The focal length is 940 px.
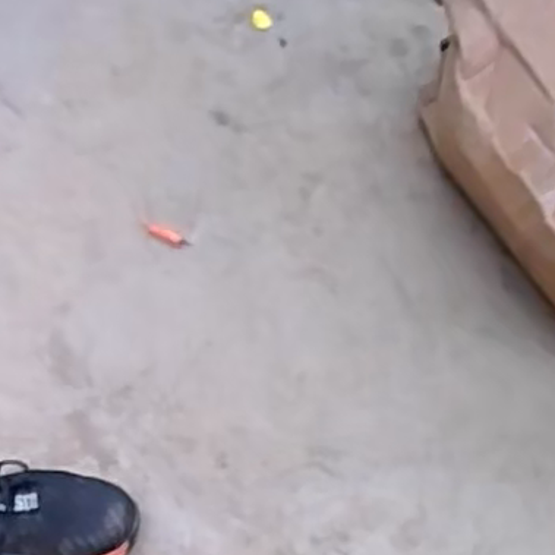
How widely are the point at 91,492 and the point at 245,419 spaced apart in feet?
0.574

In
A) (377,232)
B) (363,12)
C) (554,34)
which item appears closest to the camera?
(554,34)

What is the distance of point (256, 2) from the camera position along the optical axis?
50.99 inches

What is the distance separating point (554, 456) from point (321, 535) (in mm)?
255

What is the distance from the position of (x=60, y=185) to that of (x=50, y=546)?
455 mm

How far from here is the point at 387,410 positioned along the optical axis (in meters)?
0.968

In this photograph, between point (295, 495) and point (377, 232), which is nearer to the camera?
point (295, 495)

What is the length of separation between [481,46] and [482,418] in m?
0.388

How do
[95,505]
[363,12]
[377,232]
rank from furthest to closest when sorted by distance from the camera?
1. [363,12]
2. [377,232]
3. [95,505]

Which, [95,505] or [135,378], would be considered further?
[135,378]

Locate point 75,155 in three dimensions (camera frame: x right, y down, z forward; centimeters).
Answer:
(-24.6, -14.7, 116.6)

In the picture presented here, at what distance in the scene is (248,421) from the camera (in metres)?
0.973

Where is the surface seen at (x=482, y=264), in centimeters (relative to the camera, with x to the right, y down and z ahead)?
(23.5, -1.5, 107.5)

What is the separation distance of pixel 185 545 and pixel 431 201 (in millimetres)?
487

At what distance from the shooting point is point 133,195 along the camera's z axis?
113.1 cm

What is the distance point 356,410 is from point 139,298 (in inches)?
10.86

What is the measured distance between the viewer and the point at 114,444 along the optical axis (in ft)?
3.235

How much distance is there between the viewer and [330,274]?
106.8 centimetres

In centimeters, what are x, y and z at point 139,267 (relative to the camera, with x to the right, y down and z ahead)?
(-15.6, -1.1, 107.6)

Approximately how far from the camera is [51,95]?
1.216 metres

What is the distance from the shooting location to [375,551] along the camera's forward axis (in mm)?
905

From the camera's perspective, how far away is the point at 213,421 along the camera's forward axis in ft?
3.212
